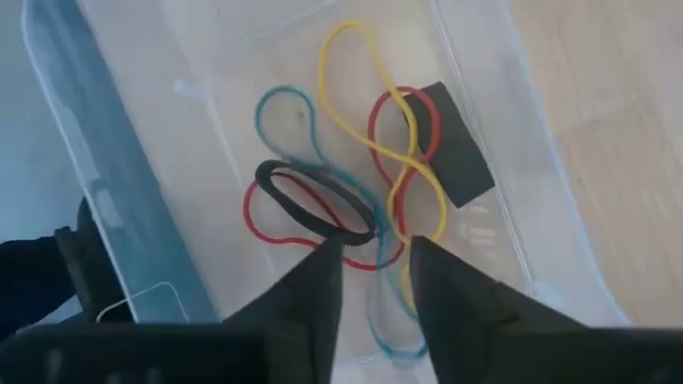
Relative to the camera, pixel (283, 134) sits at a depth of 0.18 metres.
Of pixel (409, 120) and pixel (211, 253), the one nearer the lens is pixel (409, 120).
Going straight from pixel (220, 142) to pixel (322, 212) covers 0.07 metres.
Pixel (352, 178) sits 0.17 metres from the camera.
